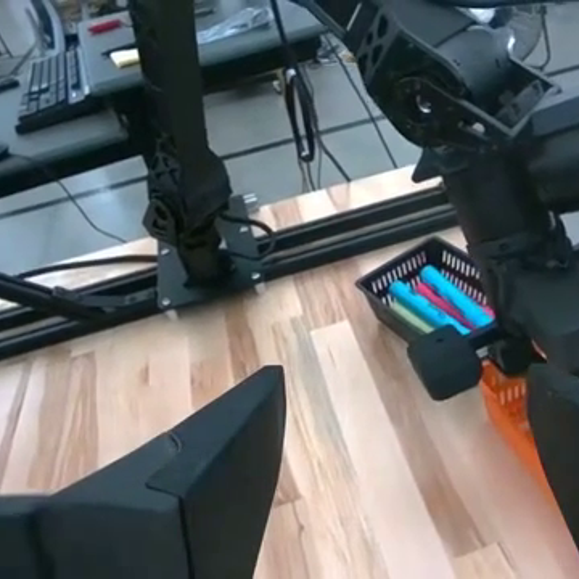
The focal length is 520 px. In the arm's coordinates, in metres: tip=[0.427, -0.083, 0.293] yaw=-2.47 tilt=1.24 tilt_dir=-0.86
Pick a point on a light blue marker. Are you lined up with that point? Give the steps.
Light blue marker: pixel (402, 296)
Spot straight below the gripper: below the picture
Offset right in the picture ~ 0.010 m
Offset up in the picture ~ 0.339 m
Picture right, in the arm's axes = (cos(yaw), sin(yaw)) = (cos(-2.47), sin(-2.47)) = (-0.783, -0.622)
Picture up, in the arm's axes = (-sin(yaw), cos(yaw)) = (0.622, -0.783)
Move = offset right * picture right + offset up * picture up = 0.010 * (-0.783, -0.622) + 0.339 * (0.622, -0.783) = (0.203, -0.272) m
Goal = tip + move = (0.427, -0.083) + (0.203, -0.272) = (0.630, -0.355) m
Distance to move = sqrt(0.203**2 + (-0.272)**2) = 0.339 m
Lined up (within 0.02 m)? 0.339 >= 0.02, so no
